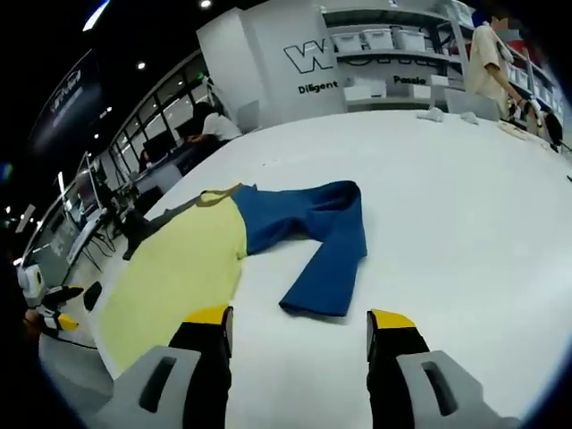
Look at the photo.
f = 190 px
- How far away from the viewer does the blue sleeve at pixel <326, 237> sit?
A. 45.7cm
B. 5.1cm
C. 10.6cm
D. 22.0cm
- D. 22.0cm
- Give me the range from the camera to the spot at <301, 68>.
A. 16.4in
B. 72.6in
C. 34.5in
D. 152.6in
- B. 72.6in
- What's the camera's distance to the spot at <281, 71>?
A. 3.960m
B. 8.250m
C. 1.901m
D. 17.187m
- C. 1.901m
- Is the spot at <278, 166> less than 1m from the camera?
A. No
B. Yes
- B. Yes
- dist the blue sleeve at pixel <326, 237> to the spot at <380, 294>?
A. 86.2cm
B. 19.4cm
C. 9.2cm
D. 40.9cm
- C. 9.2cm
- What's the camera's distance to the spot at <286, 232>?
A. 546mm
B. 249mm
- B. 249mm
